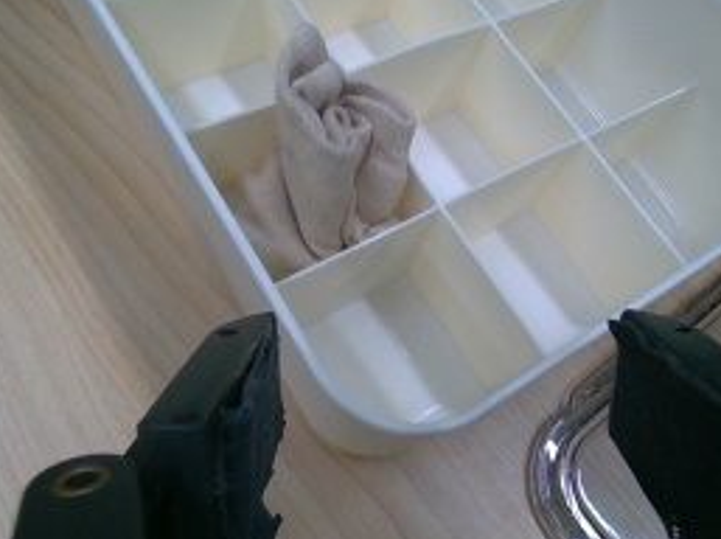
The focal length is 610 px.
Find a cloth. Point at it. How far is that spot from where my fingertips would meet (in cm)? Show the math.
Where the fingertips would meet: pixel (442, 347), depth ≈ 11.2 cm
Cloth: pixel (324, 192), depth ≈ 18.8 cm
Forward = object depth - fingertip depth = 18.8 - 11.2 = 7.6 cm
Right of the fingertips ≈ -3.1 cm
Down from the fingertips ≈ -4.3 cm
Straight-line distance = sqrt(forward^2 + right^2 + down^2) = sqrt(7.6^2 + (-3.1)^2 + (-4.3)^2) = 9.3 cm
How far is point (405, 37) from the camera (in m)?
0.276
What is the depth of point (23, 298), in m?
0.205
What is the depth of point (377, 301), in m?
0.226
